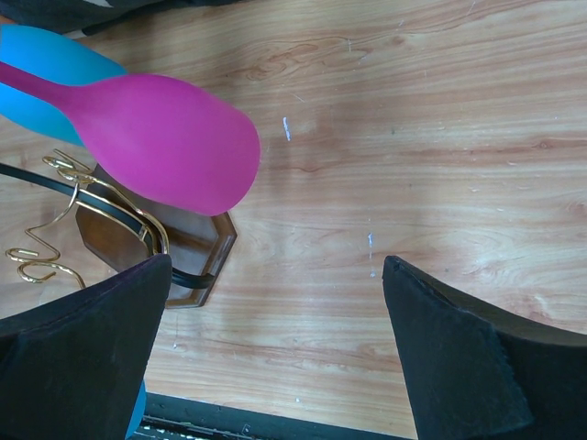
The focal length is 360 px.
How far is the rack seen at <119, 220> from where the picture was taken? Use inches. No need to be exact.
16 inches
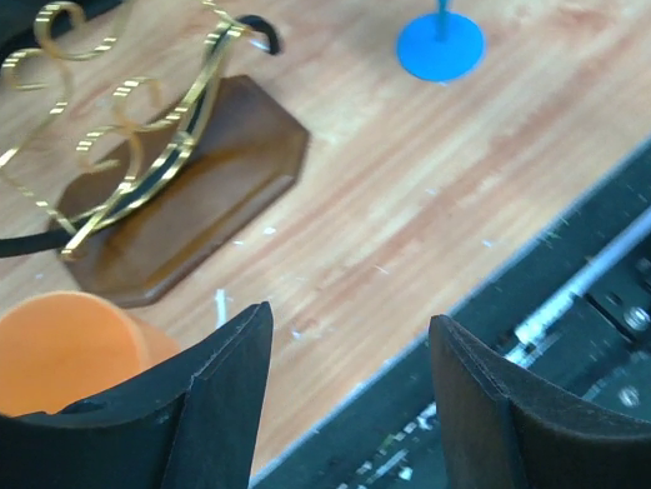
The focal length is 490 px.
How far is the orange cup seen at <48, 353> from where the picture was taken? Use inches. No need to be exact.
9 inches
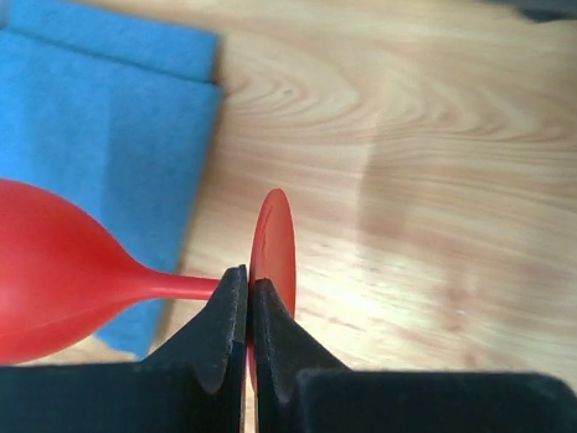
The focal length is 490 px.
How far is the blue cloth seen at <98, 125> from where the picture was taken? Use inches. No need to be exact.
12 inches
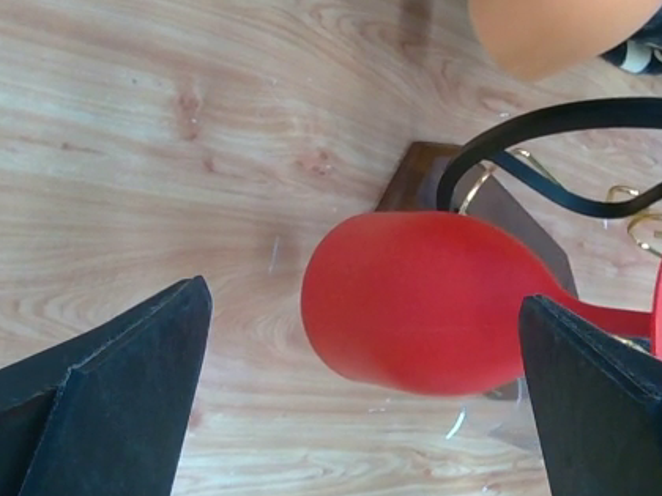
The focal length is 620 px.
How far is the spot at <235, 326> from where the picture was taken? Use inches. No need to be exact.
14 inches
